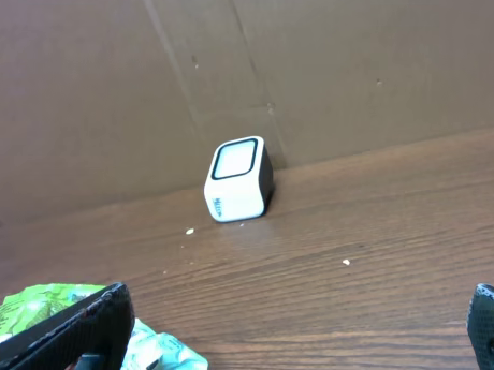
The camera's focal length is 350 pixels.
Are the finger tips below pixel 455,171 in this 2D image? Yes.
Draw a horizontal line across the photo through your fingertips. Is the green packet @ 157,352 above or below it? In the photo, the green packet @ 157,352 is below the fingertips.
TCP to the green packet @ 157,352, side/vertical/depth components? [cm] The move that takes the tool tip to the green packet @ 157,352, in its own frame, is 11.4 centimetres left, 17.4 centimetres down and 12.1 centimetres forward.
